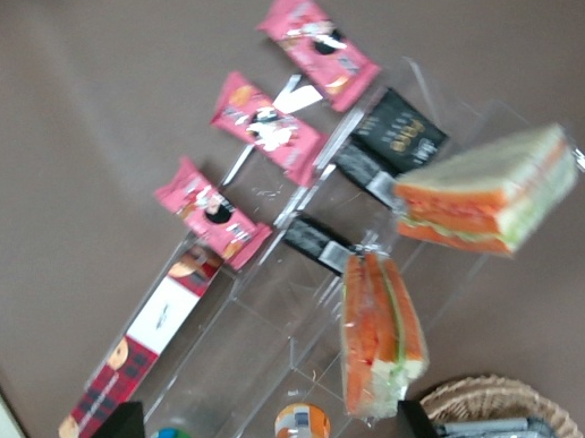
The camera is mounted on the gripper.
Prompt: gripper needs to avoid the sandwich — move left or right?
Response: left

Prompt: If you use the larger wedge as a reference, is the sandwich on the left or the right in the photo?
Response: right

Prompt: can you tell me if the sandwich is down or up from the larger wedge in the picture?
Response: up

